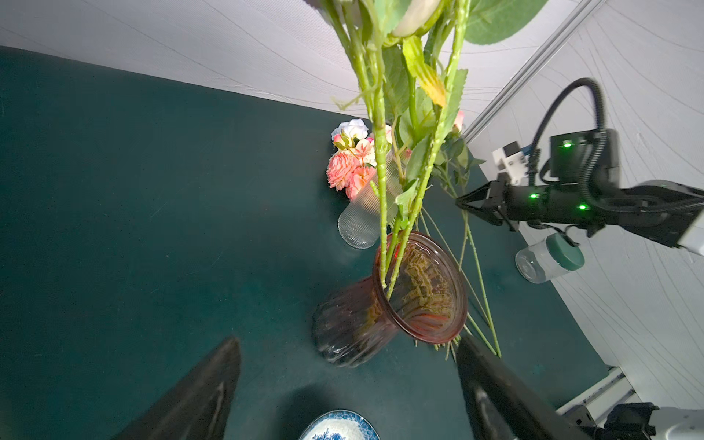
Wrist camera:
If I nudge the gripper to the left, will it move toward the coral bloom seen at [355, 182]? Format: JSON
Answer:
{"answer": false}
With respect to the image's vertical axis, is the blue-and-white bowl seen at [338, 425] displaced down or up from the coral bloom seen at [355, 182]? Format: JSON
Answer:
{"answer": "down"}
Tell me if the coral bloom seen at [355, 182] is up or down from the vase seen at [358, 319] in this photo. Format: JSON
Answer:
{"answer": "up"}
What's the sideways direction that gets the gripper in line with the vase seen at [358, 319]? Format: JSON
Answer:
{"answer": "right"}
With a forward move of 20 centimetres, do the fingertips end up short of where they'd be level with the blue-and-white bowl seen at [338, 425]? Format: JSON
Answer:
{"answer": false}
Does shifting the blue-and-white bowl seen at [338, 425] leftward increase its distance from the gripper? Format: JSON
Answer:
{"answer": true}
